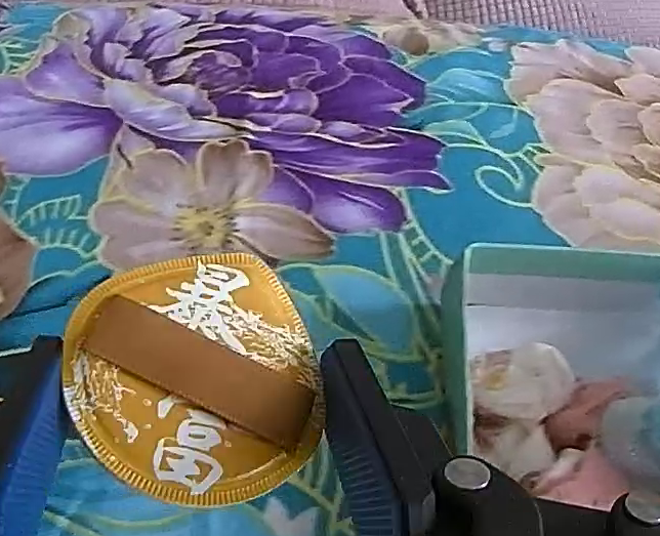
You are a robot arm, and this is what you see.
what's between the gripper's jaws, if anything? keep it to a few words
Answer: a gold puff with a brown strap
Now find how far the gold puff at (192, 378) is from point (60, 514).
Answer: About 8.0 cm apart.
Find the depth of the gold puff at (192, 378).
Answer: 11.0 cm or so.
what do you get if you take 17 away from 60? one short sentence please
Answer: 60 minus 17 is 43.
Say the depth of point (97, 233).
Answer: The camera is 21.3 cm from point (97, 233).
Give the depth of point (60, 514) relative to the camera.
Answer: 15.3 cm from the camera.
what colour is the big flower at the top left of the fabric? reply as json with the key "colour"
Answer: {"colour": "purple"}
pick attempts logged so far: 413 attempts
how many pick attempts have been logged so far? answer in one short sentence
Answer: 413 pick attempts have been logged so far.
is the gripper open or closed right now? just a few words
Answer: open, around an object
